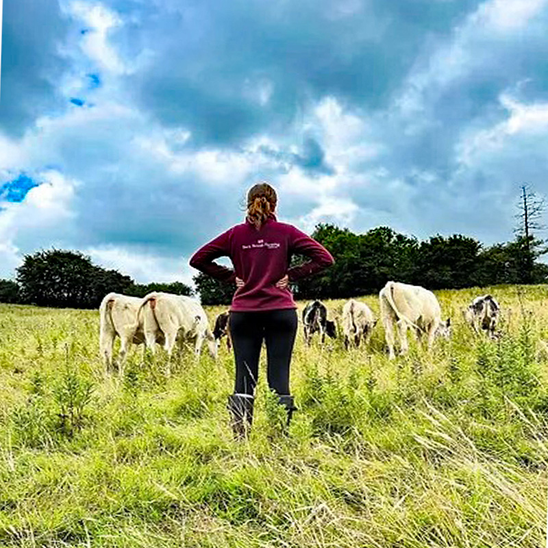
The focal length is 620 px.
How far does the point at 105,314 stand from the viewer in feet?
22.6

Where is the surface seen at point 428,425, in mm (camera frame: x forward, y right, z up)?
(3289, 821, -806)

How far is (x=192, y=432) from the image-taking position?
3.34 meters

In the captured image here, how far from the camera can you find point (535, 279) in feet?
24.1

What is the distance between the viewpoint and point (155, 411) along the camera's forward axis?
3.89 m

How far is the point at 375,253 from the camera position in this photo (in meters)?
7.34

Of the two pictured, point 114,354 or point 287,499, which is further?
point 114,354

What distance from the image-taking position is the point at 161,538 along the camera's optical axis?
2.15 meters

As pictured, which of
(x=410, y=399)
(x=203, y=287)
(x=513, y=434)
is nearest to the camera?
(x=513, y=434)

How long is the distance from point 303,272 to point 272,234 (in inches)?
10.3

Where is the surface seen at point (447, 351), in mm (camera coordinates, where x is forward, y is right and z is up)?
(5395, 1514, -672)

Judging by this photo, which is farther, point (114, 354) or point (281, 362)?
point (114, 354)

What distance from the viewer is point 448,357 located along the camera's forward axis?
446 cm

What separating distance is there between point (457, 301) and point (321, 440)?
6867 mm

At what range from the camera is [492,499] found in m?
2.15

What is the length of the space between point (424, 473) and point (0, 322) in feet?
27.2

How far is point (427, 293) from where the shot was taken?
8.20m

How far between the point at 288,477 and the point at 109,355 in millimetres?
4720

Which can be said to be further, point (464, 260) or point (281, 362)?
point (464, 260)

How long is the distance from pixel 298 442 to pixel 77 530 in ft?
3.71

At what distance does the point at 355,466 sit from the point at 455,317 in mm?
8267

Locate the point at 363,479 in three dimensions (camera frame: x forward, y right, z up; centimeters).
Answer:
(250, 36, -83)

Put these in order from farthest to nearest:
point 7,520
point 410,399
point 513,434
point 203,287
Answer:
point 203,287 → point 410,399 → point 513,434 → point 7,520
